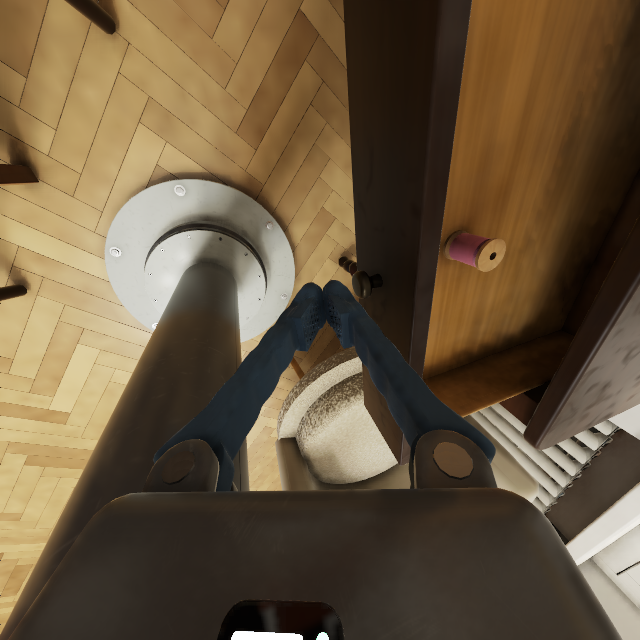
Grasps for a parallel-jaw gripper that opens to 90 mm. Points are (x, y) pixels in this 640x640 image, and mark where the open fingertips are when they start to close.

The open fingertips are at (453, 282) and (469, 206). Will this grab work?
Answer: Yes

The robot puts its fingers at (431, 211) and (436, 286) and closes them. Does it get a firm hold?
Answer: No

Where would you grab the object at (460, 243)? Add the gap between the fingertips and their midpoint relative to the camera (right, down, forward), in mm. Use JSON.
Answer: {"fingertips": [[451, 272], [477, 220]], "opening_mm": 49, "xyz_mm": [136, -69, 230]}

